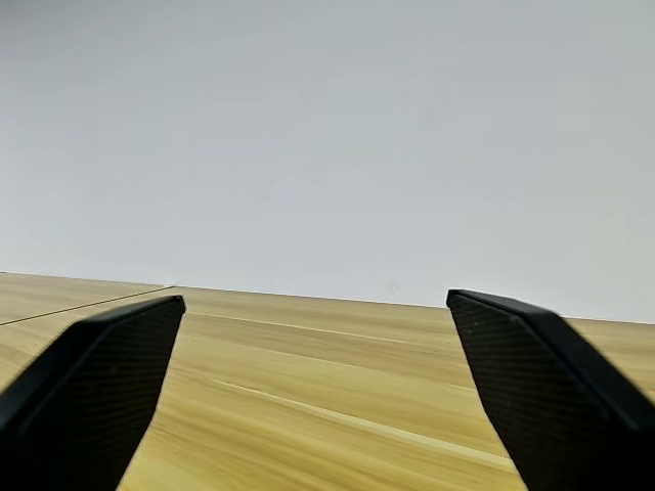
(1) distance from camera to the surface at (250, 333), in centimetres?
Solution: 48.2 cm
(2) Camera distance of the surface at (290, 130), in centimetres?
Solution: 60.8 cm
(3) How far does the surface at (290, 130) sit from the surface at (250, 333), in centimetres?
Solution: 39.4 cm
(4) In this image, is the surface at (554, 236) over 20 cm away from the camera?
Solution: yes
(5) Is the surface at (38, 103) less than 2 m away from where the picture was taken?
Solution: yes
